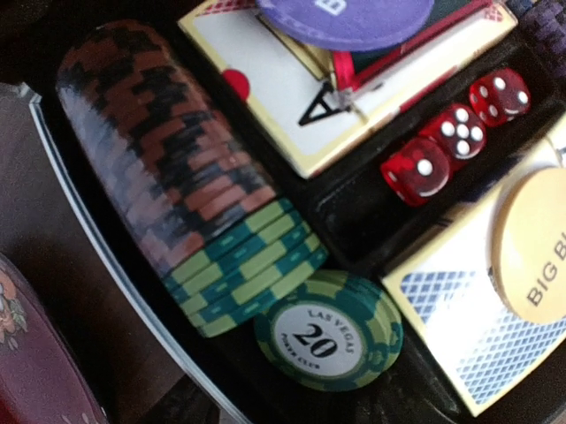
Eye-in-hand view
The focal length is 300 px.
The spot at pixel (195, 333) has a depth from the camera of 7.6 centimeters.
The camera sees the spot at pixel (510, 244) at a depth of 6.4 centimeters.
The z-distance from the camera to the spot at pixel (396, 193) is 9.1 centimeters.
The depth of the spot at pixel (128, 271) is 7.2 centimeters.
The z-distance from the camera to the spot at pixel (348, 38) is 5.6 centimeters.
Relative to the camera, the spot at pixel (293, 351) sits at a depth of 7.8 centimeters.
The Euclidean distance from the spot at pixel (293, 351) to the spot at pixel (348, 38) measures 8.0 centimeters.
